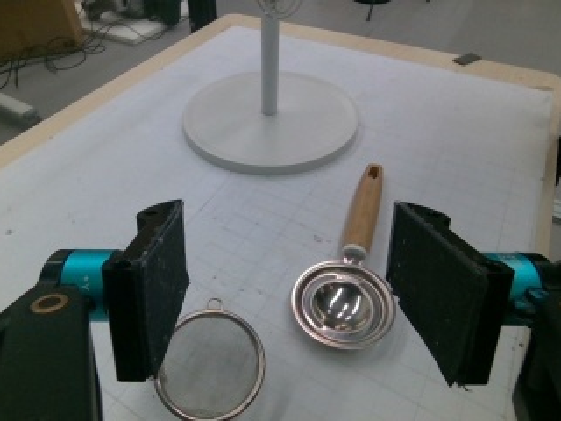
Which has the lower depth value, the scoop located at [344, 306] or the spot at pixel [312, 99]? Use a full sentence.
Comparing how far the scoop located at [344, 306] and the spot at pixel [312, 99] are from the camera, the nearer is the scoop located at [344, 306].
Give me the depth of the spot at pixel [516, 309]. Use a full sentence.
The camera sees the spot at pixel [516, 309] at a depth of 8 cm.
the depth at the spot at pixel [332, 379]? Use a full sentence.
The range from the camera to the spot at pixel [332, 379] is 25 cm.
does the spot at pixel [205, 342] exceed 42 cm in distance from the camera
No
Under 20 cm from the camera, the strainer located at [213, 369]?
No
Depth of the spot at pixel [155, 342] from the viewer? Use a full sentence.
The spot at pixel [155, 342] lies at roughly 8 cm from the camera.
